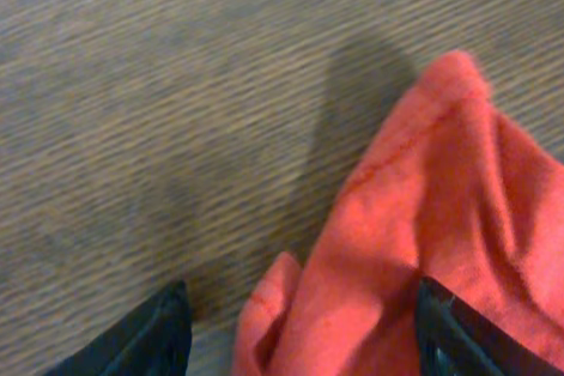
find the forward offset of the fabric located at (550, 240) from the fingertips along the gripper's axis 8 millimeters.
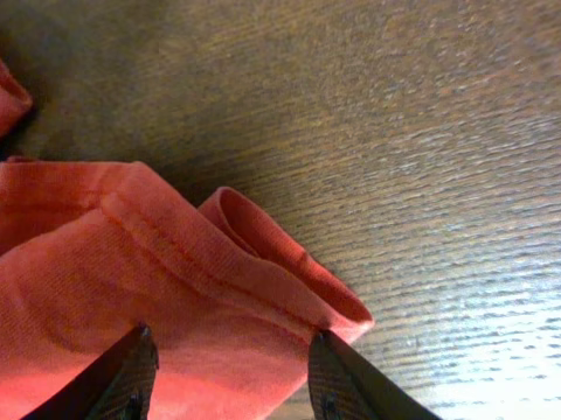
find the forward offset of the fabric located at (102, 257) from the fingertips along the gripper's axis 15 millimeters.
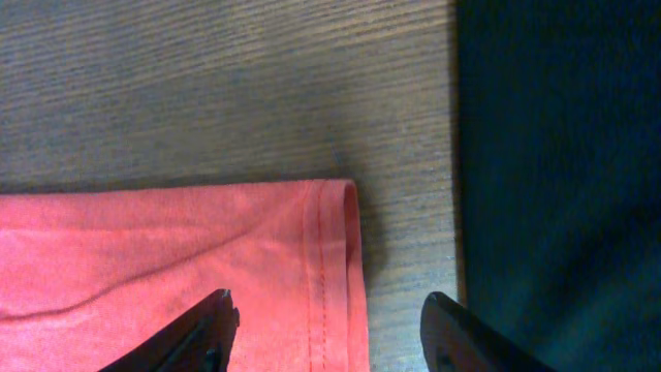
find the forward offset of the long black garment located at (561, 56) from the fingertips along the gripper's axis 48 millimeters.
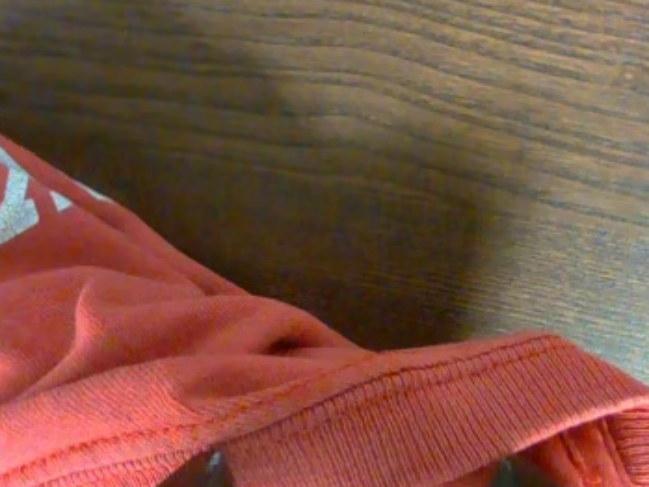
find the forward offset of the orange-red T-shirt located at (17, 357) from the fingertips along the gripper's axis 27 millimeters.
